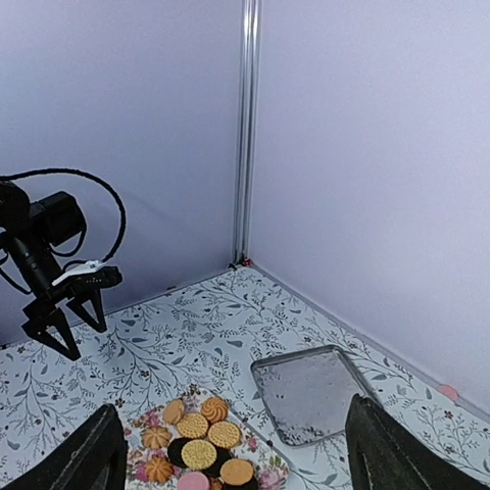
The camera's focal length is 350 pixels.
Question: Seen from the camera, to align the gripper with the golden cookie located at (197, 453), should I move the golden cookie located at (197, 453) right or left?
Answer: right

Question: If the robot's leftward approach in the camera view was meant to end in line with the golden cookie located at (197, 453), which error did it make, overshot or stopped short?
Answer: stopped short

